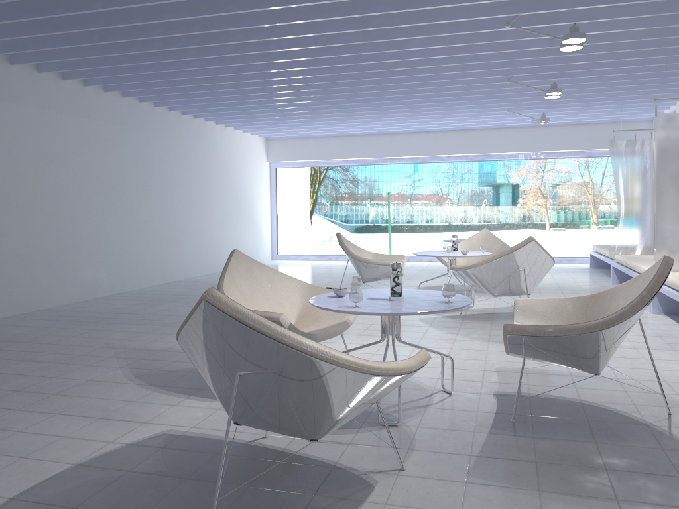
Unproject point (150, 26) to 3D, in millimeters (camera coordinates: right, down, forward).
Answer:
(-1573, -1899, 4903)

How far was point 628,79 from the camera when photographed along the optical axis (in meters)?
6.76

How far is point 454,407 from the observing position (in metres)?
2.94

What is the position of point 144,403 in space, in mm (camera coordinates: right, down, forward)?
(-1012, 774, 3059)

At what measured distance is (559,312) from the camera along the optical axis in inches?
129

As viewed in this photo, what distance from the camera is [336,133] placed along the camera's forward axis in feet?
37.3

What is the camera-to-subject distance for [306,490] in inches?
82.0

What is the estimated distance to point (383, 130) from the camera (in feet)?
35.4

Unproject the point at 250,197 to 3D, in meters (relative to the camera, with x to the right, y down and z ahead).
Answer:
(-1.68, -1.08, 11.09)

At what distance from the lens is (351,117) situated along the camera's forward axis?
9.49 m

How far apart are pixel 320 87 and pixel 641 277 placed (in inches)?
196

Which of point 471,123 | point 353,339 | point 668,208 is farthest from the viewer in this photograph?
point 471,123

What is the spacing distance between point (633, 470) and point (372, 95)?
6.14 m

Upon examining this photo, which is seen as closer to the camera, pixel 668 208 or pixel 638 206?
pixel 668 208

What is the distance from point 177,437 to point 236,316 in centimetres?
112

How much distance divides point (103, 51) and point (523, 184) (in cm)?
905

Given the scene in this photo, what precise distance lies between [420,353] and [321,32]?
3.53 m

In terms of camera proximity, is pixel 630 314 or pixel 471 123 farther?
pixel 471 123

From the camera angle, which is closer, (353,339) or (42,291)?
(353,339)

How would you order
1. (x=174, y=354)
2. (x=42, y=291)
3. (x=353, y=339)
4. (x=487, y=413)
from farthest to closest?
(x=42, y=291) → (x=353, y=339) → (x=174, y=354) → (x=487, y=413)

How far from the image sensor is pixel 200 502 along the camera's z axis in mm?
2005

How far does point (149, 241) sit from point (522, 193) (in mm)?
7736

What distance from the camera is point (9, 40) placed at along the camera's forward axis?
5.31 metres
